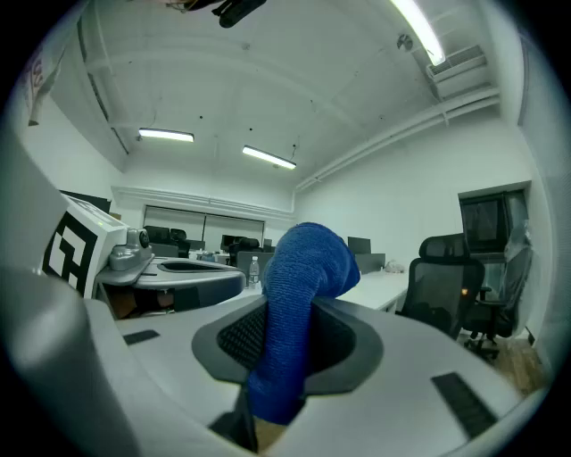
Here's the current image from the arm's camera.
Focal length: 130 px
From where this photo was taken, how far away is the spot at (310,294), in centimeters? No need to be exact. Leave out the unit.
9
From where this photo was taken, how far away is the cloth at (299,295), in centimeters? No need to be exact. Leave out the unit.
9
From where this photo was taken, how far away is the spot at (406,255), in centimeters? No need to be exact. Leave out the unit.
163
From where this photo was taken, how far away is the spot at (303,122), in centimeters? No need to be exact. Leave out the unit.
223
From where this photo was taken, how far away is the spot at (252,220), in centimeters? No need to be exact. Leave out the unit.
408
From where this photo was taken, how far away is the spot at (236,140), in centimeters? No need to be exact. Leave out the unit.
270
